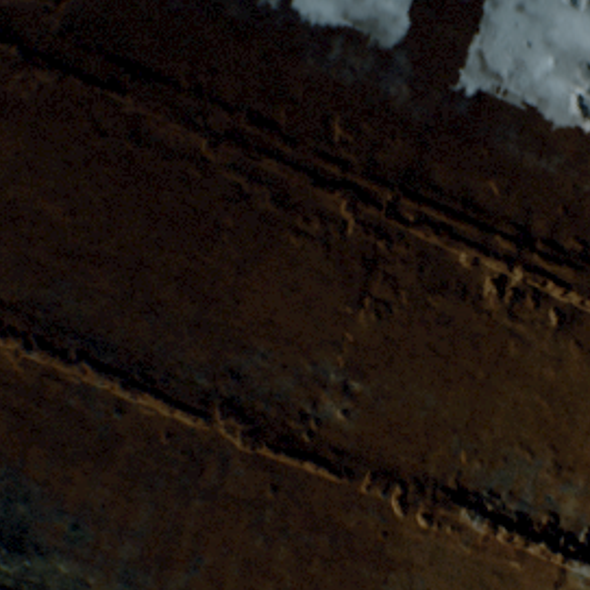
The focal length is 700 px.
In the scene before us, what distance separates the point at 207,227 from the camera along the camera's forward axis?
90 centimetres

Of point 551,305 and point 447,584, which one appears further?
point 447,584

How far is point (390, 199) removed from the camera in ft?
2.80

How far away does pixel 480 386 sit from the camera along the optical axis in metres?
0.85

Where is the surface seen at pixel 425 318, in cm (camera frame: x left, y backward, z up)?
(-17, -85, -3)

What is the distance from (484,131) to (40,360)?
621 mm

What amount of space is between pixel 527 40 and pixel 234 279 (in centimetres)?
46

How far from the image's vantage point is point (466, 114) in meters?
0.83

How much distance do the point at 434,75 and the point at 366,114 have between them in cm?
9

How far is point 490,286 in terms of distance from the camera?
0.83m

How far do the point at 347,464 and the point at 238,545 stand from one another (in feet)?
0.58

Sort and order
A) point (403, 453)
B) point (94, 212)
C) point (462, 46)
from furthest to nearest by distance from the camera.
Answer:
point (94, 212) > point (403, 453) > point (462, 46)

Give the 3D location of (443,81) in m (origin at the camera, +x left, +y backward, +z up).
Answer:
(-0.18, -0.83, 0.26)

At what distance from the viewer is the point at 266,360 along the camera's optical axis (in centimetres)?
90

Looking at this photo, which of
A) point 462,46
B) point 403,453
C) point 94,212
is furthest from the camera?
point 94,212

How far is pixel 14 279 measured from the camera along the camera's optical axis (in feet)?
3.14

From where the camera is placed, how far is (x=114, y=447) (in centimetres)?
95

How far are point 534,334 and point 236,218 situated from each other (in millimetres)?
396

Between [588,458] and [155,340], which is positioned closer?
[588,458]

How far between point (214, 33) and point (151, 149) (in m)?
0.16

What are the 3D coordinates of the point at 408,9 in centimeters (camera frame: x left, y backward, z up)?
(-14, -83, 34)

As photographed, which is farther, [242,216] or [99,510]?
[99,510]

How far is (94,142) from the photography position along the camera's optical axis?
0.92 m
